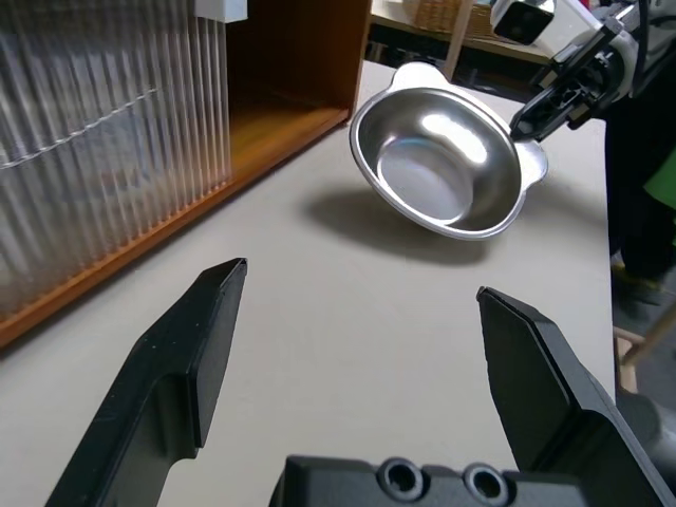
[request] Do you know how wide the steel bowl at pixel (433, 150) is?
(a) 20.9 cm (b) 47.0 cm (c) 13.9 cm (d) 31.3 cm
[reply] c
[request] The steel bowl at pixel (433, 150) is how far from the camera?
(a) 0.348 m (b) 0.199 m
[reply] a
